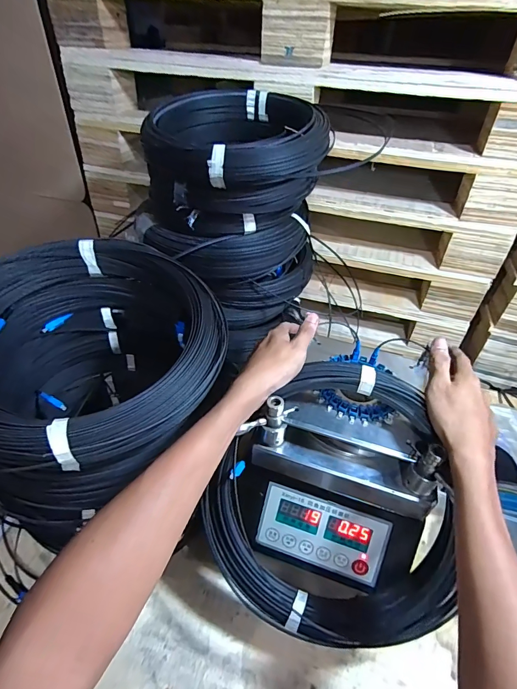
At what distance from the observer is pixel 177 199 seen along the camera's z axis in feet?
1.962

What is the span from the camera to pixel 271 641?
1.616 ft

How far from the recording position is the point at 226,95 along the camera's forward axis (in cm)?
70.5

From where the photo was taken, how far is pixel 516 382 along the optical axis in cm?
97.1

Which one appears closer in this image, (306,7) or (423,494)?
(423,494)

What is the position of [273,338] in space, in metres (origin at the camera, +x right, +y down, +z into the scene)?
(0.018, -0.007, 0.452)

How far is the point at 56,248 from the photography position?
0.495 metres

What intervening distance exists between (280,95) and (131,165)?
0.444 metres

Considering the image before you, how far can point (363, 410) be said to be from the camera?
0.447m

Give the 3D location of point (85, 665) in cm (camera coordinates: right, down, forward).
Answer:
(-11.5, 21.4, 24.9)

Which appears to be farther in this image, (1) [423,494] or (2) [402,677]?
(2) [402,677]

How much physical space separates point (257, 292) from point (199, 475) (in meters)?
0.407

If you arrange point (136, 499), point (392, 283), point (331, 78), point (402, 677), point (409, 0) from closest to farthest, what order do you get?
1. point (136, 499)
2. point (402, 677)
3. point (409, 0)
4. point (331, 78)
5. point (392, 283)

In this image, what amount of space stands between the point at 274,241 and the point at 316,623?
0.552m

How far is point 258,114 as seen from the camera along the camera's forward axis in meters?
0.731

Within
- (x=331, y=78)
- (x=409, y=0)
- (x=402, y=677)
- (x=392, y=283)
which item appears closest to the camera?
(x=402, y=677)

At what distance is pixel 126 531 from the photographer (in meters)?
0.288

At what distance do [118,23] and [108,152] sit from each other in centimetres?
26.0

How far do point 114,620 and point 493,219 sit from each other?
0.888 meters

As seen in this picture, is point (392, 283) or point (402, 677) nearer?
point (402, 677)

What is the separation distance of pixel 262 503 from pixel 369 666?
0.254m

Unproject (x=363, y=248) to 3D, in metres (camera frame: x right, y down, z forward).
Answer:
(0.257, -0.236, 0.916)

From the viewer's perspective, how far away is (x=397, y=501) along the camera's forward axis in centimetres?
43.7
